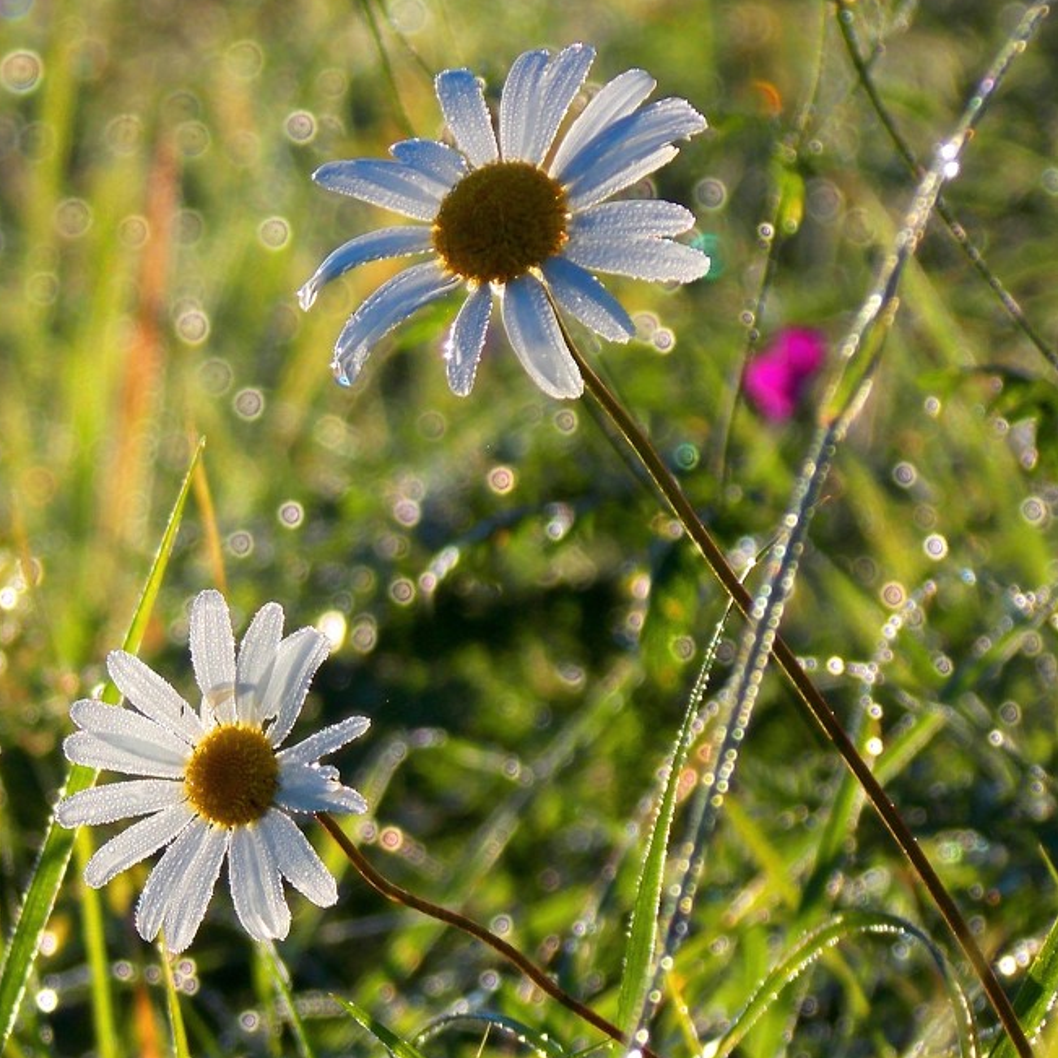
Checking: how far is the point at (259,899) from my camera right now?
A. 0.53 m B. 1.00 m C. 0.28 m
C. 0.28 m
Could you figure out which of the green leaf seen at (64,837) and the white petal seen at (637,257) is farther away?
A. the green leaf B. the white petal
A. the green leaf
distance from camera to the thin curved stem seen at (808,701)?
A. 0.27 m B. 0.51 m
A. 0.27 m
how far apart the green leaf seen at (64,837) and the thin curved stem seen at (808,701)
A. 0.09 m B. 0.16 m
A. 0.09 m
By what amount is the point at (361,933) deeper than the point at (158,717)?
A. 0.12 m B. 0.06 m
A. 0.12 m
Looking at this photo, what's the depth of the point at (190,863)?
A. 0.03 m B. 0.28 m C. 0.14 m D. 0.07 m
B. 0.28 m
How far would I have to move to get from the point at (361,933) to the white petal seen at (637,257) in a straight line?
A. 0.24 m B. 0.17 m
B. 0.17 m
Based on this photo, what's the distance between the point at (190,863) and the point at (259,899)? No need to be exact.
0.01 m.
